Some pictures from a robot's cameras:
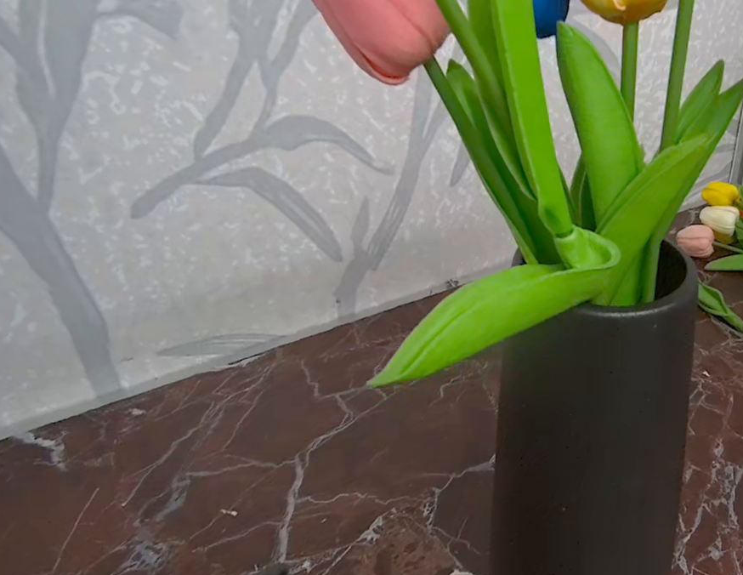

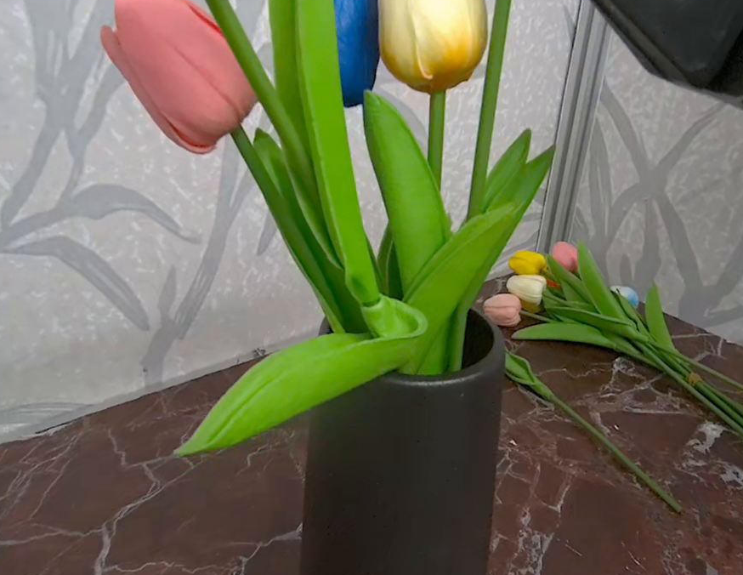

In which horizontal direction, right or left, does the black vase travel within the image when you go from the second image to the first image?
right
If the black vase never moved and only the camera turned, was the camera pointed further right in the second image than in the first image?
yes
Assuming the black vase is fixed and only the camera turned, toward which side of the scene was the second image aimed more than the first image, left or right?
right
